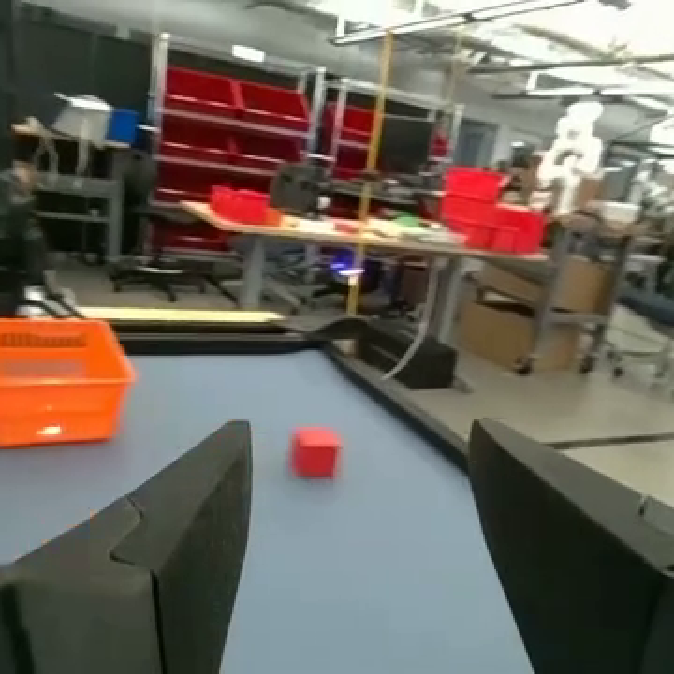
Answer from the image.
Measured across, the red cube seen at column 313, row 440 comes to 3.6 cm.
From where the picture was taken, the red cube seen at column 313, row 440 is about 46.9 cm away.
